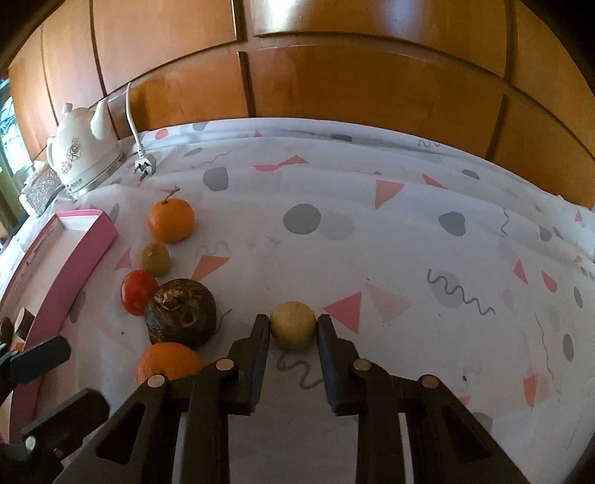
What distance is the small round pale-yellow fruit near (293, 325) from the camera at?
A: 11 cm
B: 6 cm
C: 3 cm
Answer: A
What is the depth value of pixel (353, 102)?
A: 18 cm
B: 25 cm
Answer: B
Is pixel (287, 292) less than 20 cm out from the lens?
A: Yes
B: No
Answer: A
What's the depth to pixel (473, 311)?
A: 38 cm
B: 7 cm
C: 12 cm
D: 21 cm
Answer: C
